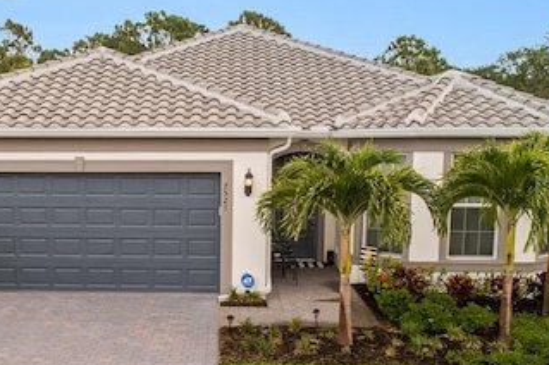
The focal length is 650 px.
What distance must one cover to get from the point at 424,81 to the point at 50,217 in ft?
30.2

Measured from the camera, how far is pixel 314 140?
1439 cm

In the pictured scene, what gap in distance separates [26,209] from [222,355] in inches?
207

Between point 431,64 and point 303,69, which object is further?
point 431,64

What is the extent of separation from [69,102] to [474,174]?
7.42m

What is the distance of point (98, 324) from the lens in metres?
9.98

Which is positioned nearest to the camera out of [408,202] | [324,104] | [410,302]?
[410,302]

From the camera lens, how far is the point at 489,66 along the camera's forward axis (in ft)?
140

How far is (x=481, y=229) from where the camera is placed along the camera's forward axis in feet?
41.4

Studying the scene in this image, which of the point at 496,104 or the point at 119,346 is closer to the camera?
the point at 119,346

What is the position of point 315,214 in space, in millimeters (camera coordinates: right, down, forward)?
(990, 785, 15814)

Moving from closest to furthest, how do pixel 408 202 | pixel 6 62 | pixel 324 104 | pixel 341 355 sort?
pixel 341 355 → pixel 408 202 → pixel 324 104 → pixel 6 62

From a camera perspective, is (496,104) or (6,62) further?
(6,62)

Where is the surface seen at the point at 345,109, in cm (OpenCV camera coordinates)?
(152, -158, 1446)

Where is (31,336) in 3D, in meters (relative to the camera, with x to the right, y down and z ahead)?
(-3.62, 2.29, 9.34)

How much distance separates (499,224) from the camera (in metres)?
12.4

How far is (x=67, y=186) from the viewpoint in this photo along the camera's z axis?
11.8 meters

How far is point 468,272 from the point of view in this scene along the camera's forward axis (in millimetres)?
12515

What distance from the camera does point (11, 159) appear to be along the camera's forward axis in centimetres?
1159

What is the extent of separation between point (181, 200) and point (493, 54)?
36.4 metres

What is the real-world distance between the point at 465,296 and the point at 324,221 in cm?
478

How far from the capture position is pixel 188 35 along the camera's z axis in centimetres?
3655

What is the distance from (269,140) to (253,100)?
9.57 ft
